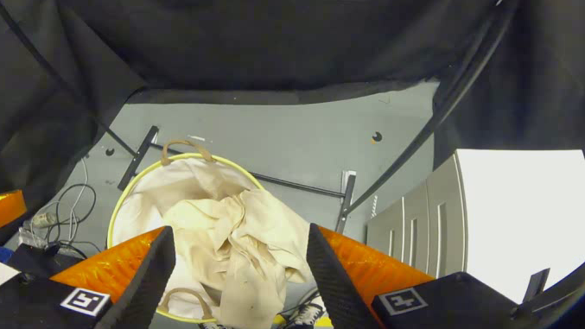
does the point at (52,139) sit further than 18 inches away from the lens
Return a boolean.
true

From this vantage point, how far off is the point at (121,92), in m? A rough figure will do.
1.04 meters

